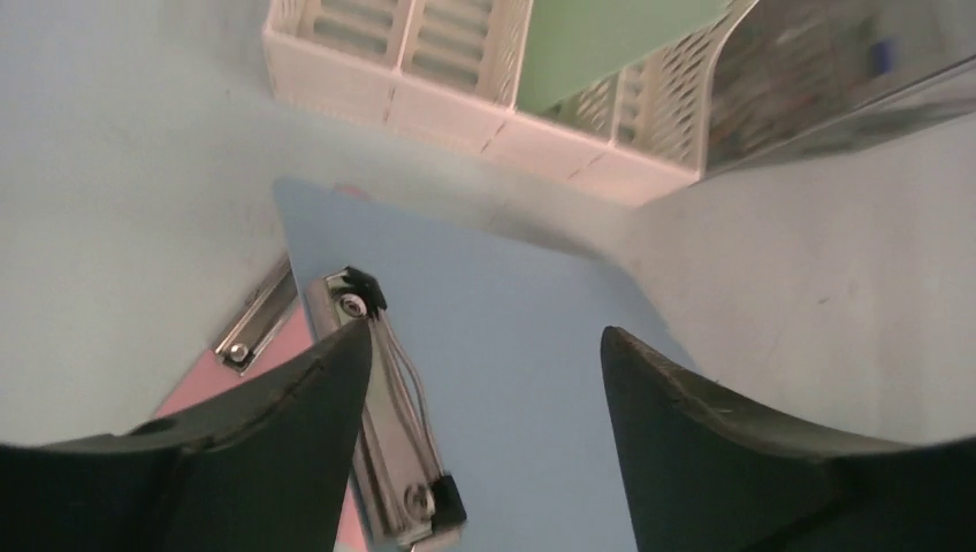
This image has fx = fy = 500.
Should the camera pan left to bring the metal clip at pixel (252, 330) to the centre of the shot?
yes

A crop window starts centred on the image; to bring it closer to the metal clip at pixel (252, 330), should it slide left or right?
left

